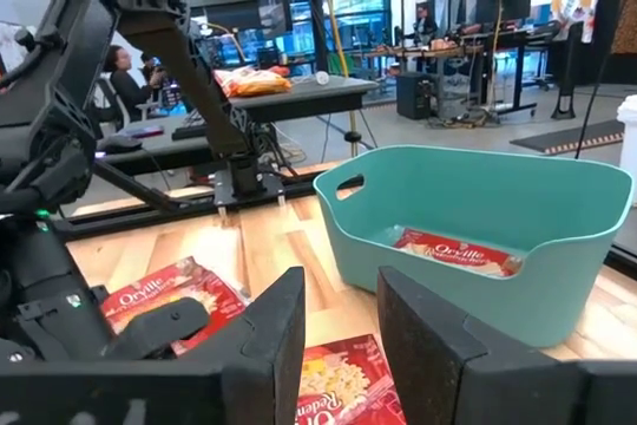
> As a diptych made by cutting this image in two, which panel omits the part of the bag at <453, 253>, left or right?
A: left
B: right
A: left
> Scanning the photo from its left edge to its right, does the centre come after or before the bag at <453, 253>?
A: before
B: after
A: before
